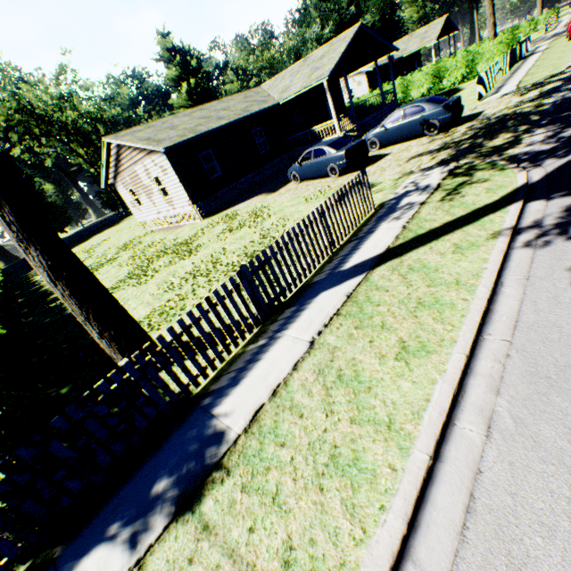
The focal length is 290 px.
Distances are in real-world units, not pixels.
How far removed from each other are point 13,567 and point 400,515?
4756mm

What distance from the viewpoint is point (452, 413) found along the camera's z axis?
310cm

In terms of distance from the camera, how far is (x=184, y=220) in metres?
20.0

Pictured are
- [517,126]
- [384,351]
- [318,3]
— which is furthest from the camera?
[318,3]

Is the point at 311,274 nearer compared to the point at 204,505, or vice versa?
the point at 204,505

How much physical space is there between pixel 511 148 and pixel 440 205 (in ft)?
12.9

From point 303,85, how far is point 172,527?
2305 cm

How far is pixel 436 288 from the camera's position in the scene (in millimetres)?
4652

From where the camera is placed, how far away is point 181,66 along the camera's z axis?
2051 inches

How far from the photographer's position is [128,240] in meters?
24.4

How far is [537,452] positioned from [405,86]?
34.6 metres

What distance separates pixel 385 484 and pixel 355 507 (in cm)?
35

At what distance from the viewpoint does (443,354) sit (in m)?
3.60

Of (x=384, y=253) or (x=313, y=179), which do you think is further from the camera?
(x=313, y=179)

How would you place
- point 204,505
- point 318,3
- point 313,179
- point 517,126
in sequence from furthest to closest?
point 318,3, point 313,179, point 517,126, point 204,505

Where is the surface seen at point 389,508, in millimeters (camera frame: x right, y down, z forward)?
(924, 1978, 2537)

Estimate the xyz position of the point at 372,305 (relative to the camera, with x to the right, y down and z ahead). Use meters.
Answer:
(1.50, 0.35, 4.91)

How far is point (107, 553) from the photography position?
316 centimetres

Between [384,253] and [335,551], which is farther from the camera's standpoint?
[384,253]

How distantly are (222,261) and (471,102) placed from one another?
18.1 metres

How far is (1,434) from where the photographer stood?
12.8 feet

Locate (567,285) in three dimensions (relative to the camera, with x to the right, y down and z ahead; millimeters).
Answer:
(3835, 6, 3877)

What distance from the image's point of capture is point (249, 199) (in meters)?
18.6
